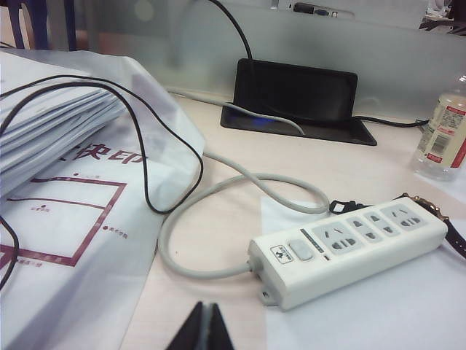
(1) What's the minimum gripper opening that fits around the power strip at (306, 262) in mm? Roughly is fine. Tell me briefly.
Solution: To fit around the power strip at (306, 262), the fingers should spread 60 mm.
